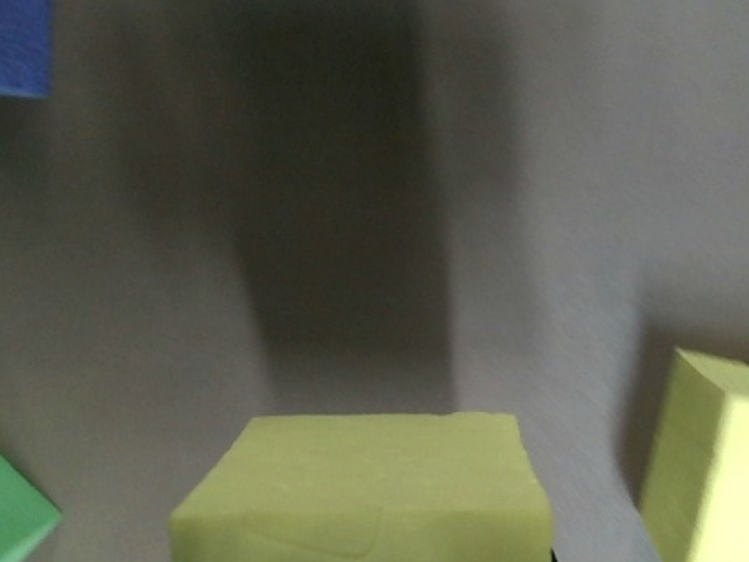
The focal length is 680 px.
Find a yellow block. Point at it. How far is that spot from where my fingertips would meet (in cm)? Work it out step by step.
Where the fingertips would meet: pixel (380, 532), depth ~ 16.4 cm
Yellow block: pixel (363, 555), depth ~ 10.5 cm
Forward = object depth - fingertip depth = 10.5 - 16.4 = -5.9 cm
Right of the fingertips ~ 0.1 cm
Down from the fingertips ~ -1.8 cm
Distance = sqrt(forward**2 + right**2 + down**2) = sqrt((-5.9)**2 + 0.1**2 + (-1.8)**2) = 6.2 cm
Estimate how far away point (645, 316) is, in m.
0.239
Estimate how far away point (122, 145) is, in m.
0.250
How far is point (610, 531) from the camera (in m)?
0.251
